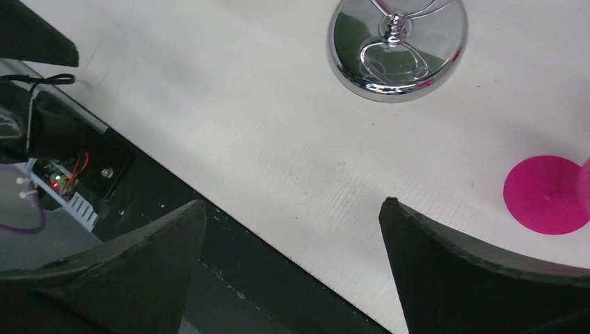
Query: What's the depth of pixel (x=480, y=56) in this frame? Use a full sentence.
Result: From where the picture was taken, pixel (x=480, y=56) is about 12.3 inches away.
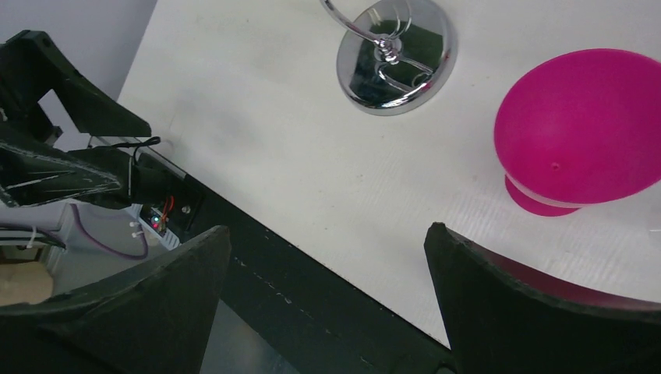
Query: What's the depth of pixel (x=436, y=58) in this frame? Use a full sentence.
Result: From where the picture was taken, pixel (x=436, y=58) is about 14.3 inches away.
